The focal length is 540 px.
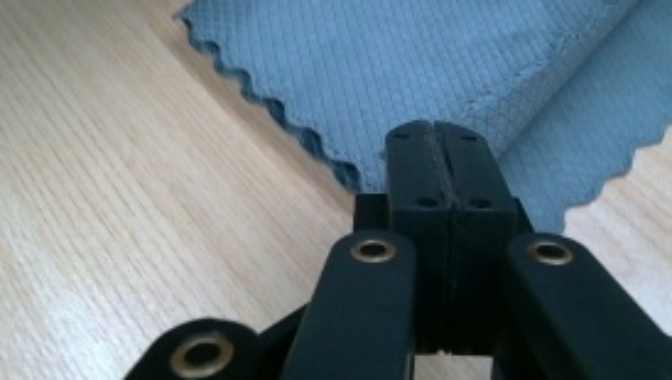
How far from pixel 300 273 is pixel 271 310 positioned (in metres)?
0.010

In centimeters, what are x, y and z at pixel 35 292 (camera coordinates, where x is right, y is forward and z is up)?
(-6.7, 12.8, -2.3)

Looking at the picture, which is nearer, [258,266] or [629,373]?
[629,373]

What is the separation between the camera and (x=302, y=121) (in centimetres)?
12.9

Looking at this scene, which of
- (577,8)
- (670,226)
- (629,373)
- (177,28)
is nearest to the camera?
(629,373)

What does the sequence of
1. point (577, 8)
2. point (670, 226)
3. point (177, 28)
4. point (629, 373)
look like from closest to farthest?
point (629, 373), point (670, 226), point (577, 8), point (177, 28)

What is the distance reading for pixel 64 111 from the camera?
154 mm

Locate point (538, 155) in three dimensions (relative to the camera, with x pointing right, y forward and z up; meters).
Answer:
(0.044, 0.113, 0.007)

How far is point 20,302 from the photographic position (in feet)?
0.418

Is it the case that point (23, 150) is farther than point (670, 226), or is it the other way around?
point (23, 150)

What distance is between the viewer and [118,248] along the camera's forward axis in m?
0.132

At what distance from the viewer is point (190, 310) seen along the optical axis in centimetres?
12.3

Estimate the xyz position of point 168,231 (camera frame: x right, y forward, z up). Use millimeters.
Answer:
(-40, 133, -10)

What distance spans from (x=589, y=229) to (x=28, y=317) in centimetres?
12.7

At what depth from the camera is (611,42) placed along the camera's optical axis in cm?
15.0

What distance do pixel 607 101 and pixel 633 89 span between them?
0.013 meters

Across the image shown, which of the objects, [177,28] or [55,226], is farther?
[177,28]

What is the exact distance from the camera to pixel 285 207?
134 mm

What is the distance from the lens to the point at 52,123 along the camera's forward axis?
0.152 meters

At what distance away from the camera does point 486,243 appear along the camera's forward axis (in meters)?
0.075

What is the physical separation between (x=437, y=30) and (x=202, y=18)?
0.237ft

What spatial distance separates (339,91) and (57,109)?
0.084 m
